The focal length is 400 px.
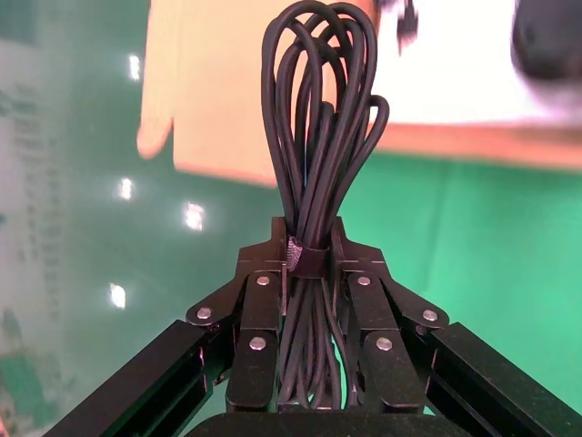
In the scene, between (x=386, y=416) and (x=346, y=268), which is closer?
(x=386, y=416)

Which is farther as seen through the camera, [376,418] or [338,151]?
[338,151]

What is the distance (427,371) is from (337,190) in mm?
68

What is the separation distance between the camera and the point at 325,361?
15.0 cm

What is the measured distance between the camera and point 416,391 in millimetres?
81

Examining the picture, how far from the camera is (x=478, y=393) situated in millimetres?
89

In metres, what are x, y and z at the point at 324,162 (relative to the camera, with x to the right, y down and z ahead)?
(0.012, -0.020, 0.142)

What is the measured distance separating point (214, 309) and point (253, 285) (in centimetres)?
1.5

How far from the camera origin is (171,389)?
8.9cm

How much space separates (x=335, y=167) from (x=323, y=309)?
5.4 centimetres

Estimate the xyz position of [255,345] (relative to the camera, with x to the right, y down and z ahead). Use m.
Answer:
(-0.008, 0.030, 0.093)

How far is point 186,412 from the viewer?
9.6cm

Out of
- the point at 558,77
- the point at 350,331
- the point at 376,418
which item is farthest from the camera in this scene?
the point at 558,77

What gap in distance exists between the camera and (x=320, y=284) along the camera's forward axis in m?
0.15

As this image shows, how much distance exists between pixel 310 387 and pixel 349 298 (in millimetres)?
54

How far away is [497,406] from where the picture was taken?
0.275ft

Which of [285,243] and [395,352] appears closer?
[395,352]

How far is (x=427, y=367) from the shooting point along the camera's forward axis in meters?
0.10

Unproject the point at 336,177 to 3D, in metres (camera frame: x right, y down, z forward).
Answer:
(0.016, -0.014, 0.143)

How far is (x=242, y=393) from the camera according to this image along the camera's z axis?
79 mm

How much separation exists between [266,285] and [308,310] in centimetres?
3.8

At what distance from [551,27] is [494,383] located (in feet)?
0.79

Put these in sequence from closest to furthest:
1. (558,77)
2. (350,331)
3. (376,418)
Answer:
(376,418) < (350,331) < (558,77)
